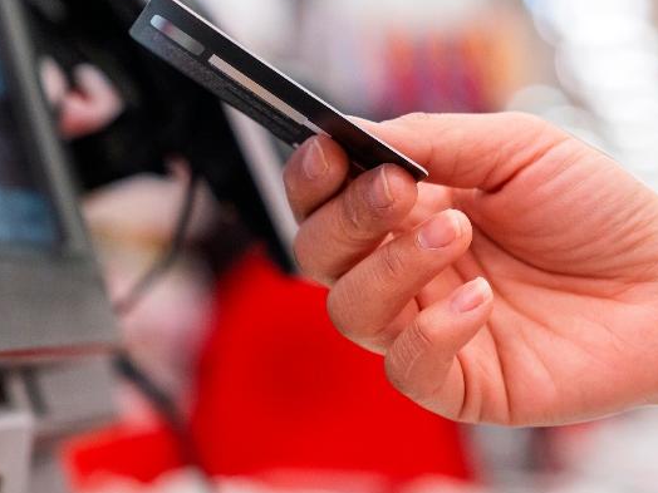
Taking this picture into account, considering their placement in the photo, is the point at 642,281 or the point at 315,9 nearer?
the point at 642,281

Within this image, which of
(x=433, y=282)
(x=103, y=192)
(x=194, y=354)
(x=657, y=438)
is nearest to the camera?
(x=433, y=282)

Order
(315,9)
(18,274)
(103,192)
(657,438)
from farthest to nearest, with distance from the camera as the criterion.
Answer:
(657,438) > (315,9) > (103,192) > (18,274)

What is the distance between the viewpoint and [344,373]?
193 cm

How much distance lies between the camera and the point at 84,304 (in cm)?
78

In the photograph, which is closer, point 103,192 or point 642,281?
point 642,281

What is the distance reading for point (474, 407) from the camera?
0.80 meters

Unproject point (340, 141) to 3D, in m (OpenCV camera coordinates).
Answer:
(0.01, -0.05, 0.63)

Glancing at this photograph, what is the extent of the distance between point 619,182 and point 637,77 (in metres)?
11.5

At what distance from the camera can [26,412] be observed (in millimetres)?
719

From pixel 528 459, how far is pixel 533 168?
301 cm

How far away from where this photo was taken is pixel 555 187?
795 millimetres

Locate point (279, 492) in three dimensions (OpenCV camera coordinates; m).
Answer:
(-0.08, 0.37, 1.82)

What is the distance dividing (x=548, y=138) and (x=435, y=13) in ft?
9.76

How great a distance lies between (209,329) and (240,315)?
80mm

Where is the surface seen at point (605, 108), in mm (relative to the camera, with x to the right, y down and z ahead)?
(3072, -1536, 13465)

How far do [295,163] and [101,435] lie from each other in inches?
45.5

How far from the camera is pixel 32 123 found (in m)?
0.84

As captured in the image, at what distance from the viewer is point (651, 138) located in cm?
1550

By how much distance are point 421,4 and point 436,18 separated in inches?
2.5

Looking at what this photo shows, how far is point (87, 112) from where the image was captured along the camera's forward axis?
1302mm

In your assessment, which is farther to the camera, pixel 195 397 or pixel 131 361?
pixel 195 397

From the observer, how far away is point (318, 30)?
291 cm
